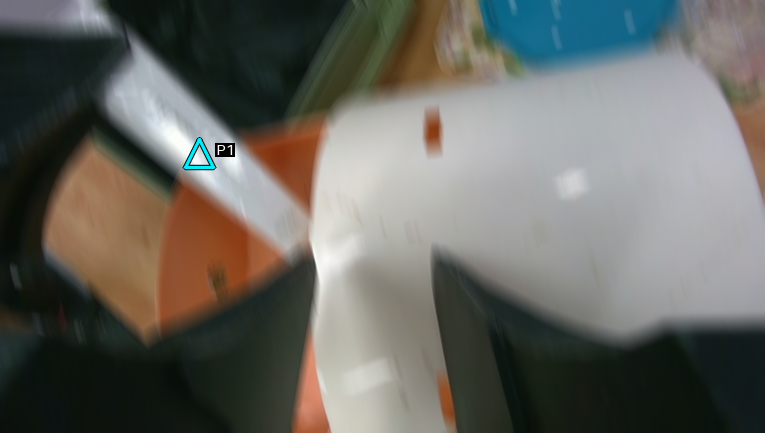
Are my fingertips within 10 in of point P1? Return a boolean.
True

